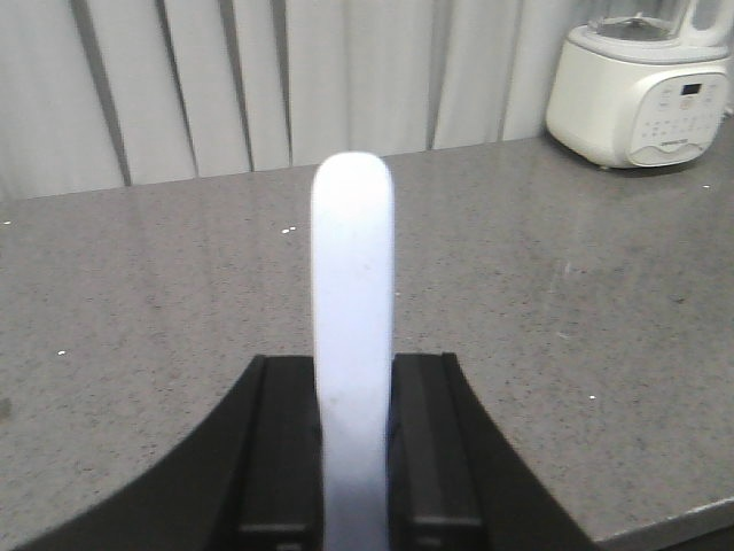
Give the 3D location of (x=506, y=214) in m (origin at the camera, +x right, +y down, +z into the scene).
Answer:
(0.206, -0.054, 0.760)

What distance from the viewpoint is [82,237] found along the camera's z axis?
2.383 ft

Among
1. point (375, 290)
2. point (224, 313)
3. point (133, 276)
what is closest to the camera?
point (375, 290)

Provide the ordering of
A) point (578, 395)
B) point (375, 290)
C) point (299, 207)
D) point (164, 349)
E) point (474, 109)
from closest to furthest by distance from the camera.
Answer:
point (375, 290) → point (578, 395) → point (164, 349) → point (299, 207) → point (474, 109)

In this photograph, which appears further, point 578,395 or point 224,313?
point 224,313

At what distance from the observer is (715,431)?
47.0 centimetres

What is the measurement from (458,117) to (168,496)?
89.8cm

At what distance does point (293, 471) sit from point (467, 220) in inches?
27.14

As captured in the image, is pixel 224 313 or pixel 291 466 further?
pixel 224 313

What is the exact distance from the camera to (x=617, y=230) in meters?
0.72

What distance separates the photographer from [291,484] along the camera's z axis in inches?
3.08

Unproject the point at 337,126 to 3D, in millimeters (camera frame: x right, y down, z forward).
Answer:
(-23, -195, 871)

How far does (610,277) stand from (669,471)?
25.0 cm

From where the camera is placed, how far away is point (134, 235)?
728 mm

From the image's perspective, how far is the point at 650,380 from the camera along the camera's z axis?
20.30 inches

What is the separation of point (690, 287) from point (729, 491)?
10.15 inches

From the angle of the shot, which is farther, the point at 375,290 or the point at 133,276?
the point at 133,276

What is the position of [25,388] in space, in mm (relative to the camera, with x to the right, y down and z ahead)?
(-296, 121, 520)

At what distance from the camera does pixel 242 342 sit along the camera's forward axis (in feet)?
1.85

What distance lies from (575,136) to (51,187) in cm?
77.2

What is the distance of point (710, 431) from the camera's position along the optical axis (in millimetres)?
470

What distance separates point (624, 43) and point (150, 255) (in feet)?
2.26

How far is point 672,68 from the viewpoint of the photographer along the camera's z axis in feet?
2.46
